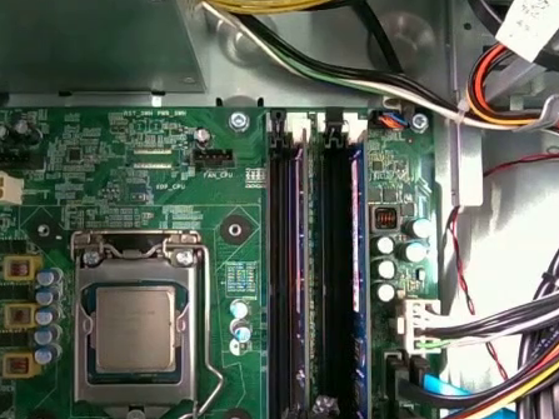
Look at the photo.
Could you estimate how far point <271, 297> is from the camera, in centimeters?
Looks like 19.1 cm.
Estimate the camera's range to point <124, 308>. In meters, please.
I'd estimate 0.185 m.
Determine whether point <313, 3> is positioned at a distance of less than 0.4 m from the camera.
Yep.
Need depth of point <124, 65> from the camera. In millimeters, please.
Somewhere near 182 mm.
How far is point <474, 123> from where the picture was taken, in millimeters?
190 mm or so.
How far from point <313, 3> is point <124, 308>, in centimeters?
Somewhere around 12.9 cm.
